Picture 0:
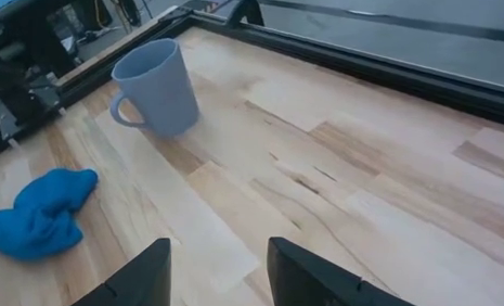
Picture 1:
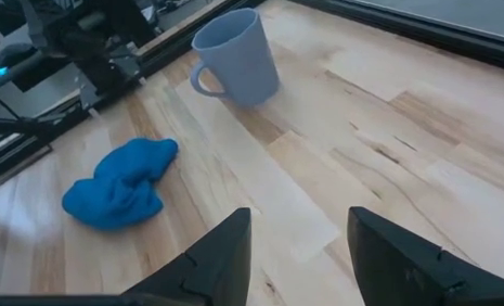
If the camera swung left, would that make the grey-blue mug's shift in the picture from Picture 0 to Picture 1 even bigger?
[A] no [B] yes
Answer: [B] yes
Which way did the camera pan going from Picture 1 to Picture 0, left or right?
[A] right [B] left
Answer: [A] right
